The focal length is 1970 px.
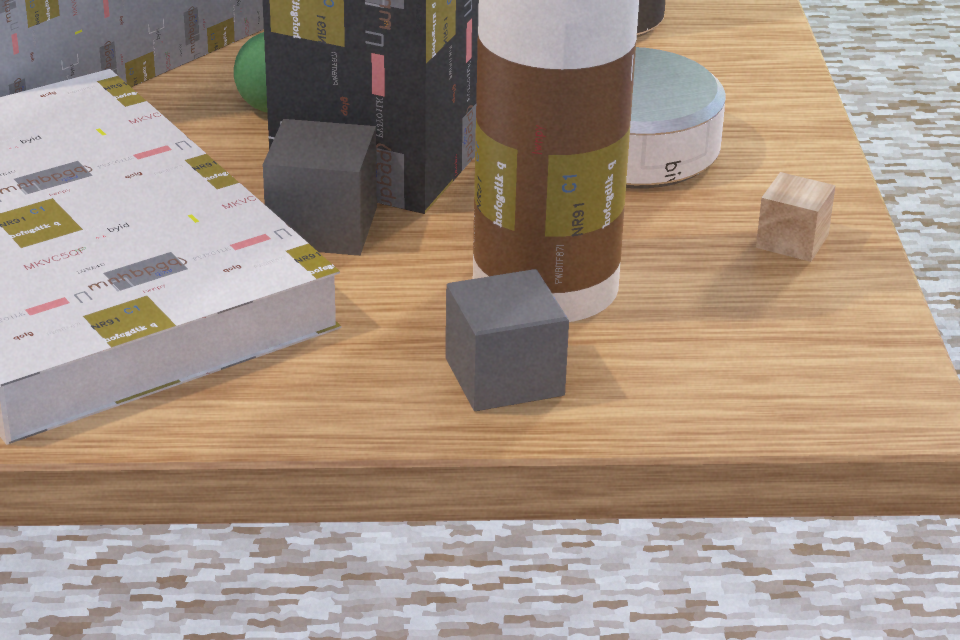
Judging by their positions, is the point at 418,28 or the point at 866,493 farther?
the point at 418,28

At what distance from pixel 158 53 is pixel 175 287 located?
24.3cm

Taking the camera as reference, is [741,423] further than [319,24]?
No

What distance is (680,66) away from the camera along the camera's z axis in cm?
93.9

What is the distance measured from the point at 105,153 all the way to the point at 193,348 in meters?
0.141

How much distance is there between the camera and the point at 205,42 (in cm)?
101.2

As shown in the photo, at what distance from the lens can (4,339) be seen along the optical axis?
0.749 m

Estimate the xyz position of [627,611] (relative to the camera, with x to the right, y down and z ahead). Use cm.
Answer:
(15.3, 30.2, 203.4)

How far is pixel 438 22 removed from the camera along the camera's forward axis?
0.847 m

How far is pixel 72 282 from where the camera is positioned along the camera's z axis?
30.85 inches

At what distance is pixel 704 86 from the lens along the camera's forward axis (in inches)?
36.29

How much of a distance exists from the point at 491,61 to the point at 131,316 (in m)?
0.172

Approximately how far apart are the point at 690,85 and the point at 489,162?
170 millimetres

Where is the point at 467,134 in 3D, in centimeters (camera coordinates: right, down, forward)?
(-0.6, -8.6, 91.4)

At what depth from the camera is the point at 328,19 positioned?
85.3cm

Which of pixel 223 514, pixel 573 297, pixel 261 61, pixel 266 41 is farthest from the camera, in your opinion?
pixel 261 61

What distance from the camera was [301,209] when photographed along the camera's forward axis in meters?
0.848
